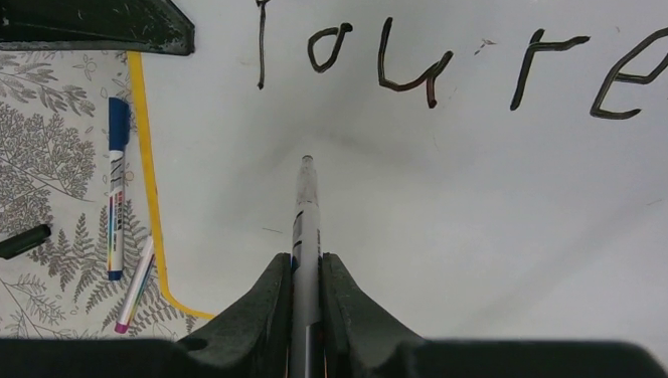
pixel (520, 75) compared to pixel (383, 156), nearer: pixel (520, 75)
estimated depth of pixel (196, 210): 0.232 m
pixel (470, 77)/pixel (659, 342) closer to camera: pixel (470, 77)
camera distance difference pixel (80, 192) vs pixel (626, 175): 0.136 m
